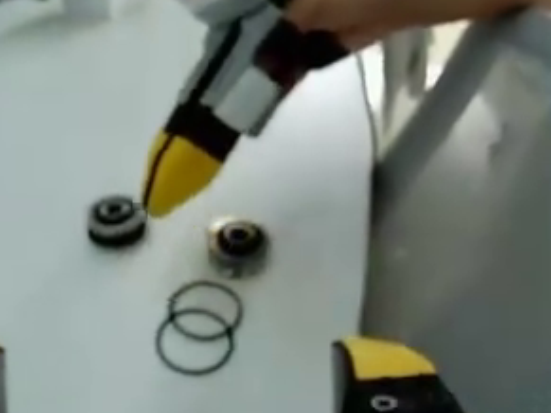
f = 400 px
[request] How far into the scene is the spot at x=315, y=194, counting from the camera?
[reply] 333 mm
[request] Tell me the distance from the viewpoint to the spot at x=178, y=44.
[reply] 614 mm
[request] Which of the two, the spot at x=4, y=67 or the spot at x=69, y=410, is further from the camera?
[reply] The spot at x=4, y=67
